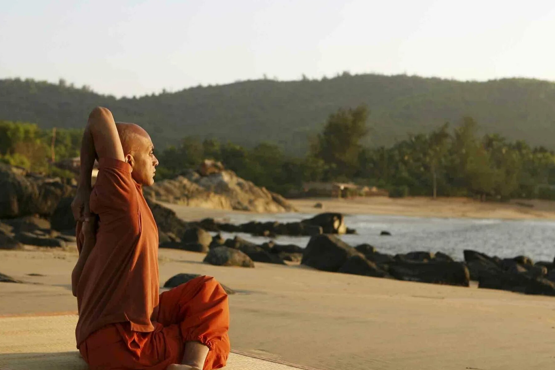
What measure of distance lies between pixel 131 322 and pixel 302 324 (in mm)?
2739

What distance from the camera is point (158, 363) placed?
414cm

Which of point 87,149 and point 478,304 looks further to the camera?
point 478,304

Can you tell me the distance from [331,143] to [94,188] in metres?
51.9

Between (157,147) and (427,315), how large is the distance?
73.0 meters

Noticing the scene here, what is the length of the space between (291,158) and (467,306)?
43.8 metres

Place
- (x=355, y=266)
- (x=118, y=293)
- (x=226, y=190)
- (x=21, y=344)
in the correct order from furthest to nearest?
(x=226, y=190)
(x=355, y=266)
(x=21, y=344)
(x=118, y=293)

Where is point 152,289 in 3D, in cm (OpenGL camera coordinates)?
(-62, -52, -412)

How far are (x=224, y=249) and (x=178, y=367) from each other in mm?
8685

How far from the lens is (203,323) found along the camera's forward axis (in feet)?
13.8

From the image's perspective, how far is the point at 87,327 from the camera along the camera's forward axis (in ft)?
13.6

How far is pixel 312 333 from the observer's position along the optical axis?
20.1ft

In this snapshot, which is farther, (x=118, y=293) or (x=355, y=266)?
(x=355, y=266)

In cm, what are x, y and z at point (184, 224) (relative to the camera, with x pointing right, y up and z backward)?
(-207, -88, -1842)

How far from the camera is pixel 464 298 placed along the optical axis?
10.5 m

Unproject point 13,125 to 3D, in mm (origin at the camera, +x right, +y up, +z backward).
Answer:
(-12042, 2725, -38052)

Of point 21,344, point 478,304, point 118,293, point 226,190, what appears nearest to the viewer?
point 118,293

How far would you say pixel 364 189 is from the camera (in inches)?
1919

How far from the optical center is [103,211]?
4.06m

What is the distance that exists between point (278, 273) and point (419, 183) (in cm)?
4039

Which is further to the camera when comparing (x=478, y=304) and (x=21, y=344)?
(x=478, y=304)

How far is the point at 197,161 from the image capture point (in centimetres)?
4769

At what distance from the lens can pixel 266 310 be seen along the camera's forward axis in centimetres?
734
